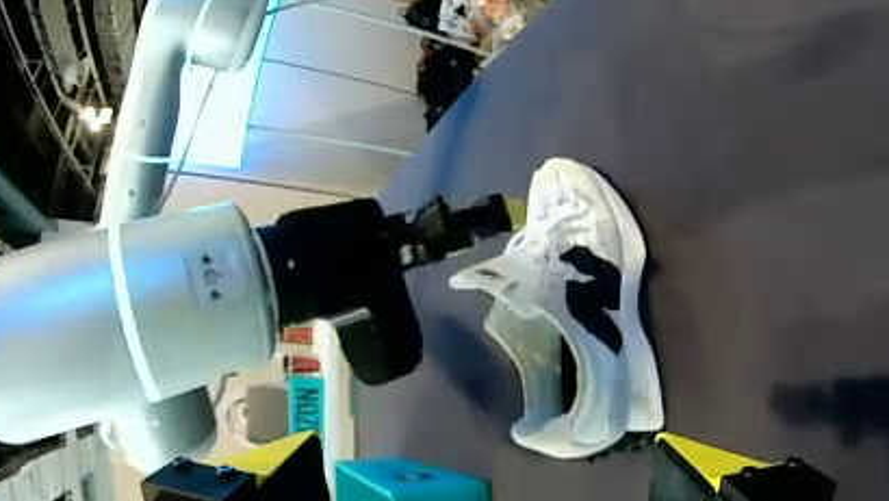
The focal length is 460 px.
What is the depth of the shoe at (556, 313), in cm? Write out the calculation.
Physical span ≈ 14.0 cm
Edge pixels: (494, 338), (641, 279)
Apparent span = √((641 − 494)² + (338 − 279)²) = 158 px
Depth = focal length × physical span / apparent span = 460 × 14.0 / 158 = 40.8 cm
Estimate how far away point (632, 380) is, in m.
0.360
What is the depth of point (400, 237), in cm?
27.4
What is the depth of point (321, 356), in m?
1.926
